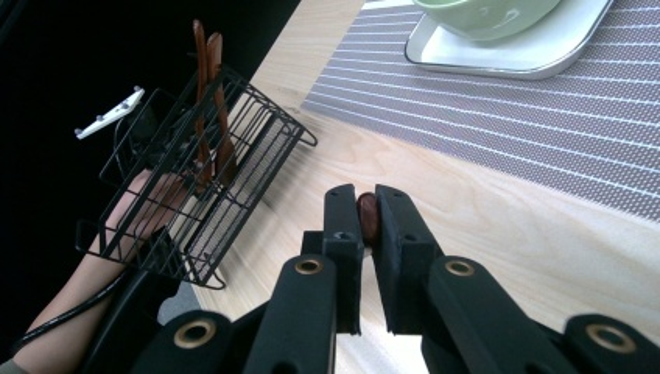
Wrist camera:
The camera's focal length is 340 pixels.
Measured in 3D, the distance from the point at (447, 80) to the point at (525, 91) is 6.9 cm.
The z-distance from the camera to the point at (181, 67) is 90.7 cm.
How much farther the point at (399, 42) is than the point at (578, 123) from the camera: 15.3 cm.
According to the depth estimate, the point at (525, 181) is 21.3 cm from the camera.
